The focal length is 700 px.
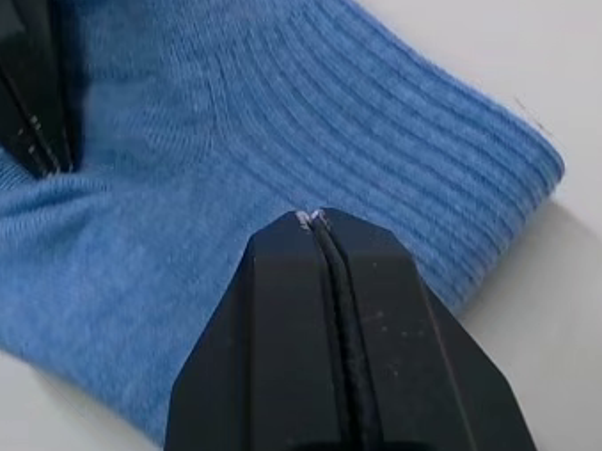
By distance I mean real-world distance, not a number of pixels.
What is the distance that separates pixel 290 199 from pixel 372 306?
58 millimetres

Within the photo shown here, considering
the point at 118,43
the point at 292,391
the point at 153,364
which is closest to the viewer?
the point at 292,391

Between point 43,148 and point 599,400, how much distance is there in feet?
0.363

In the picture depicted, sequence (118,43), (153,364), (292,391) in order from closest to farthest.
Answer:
(292,391) < (153,364) < (118,43)

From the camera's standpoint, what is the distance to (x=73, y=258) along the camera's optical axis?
128 mm

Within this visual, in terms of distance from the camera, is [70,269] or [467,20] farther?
[467,20]

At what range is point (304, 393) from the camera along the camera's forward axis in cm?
6.2

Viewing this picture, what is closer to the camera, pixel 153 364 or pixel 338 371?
pixel 338 371

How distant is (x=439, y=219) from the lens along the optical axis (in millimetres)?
120

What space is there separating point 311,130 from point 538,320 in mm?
53

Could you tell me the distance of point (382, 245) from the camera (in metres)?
0.083

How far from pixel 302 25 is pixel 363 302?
86 millimetres

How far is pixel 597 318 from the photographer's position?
124 millimetres

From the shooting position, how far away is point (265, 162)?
0.433 feet

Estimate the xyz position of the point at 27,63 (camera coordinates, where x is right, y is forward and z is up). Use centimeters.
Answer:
(-5.5, 13.3, 3.2)

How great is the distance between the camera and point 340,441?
59mm

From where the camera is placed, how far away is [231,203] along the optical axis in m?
0.129

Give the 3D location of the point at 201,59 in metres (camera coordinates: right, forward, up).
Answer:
(-0.020, 0.139, 0.034)

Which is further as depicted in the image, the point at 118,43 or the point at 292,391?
the point at 118,43

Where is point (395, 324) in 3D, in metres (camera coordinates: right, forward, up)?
(0.009, 0.070, -0.010)

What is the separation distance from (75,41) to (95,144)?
2.6cm

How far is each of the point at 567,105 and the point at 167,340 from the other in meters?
0.093

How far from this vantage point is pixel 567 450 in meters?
0.115
